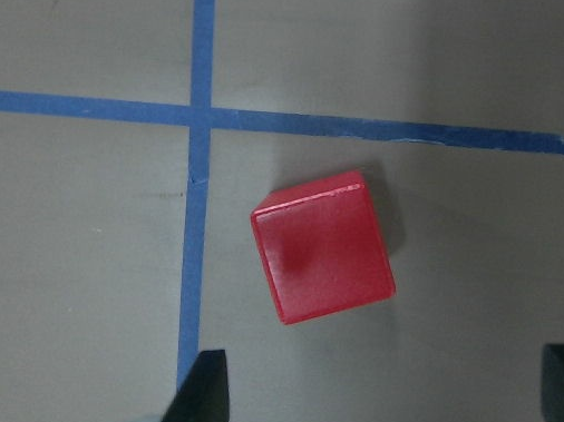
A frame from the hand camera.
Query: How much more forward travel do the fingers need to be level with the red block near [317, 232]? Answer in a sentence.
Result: Along the gripper's pointing direction, the red block near [317, 232] lies ahead of the fingertips by 0.049 m.
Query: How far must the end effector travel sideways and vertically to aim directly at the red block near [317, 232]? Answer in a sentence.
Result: To center the red block near [317, 232] on the tool axis, the gripper moves 0.022 m to the left and 0.029 m up.
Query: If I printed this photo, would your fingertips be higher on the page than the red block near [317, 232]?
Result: No.
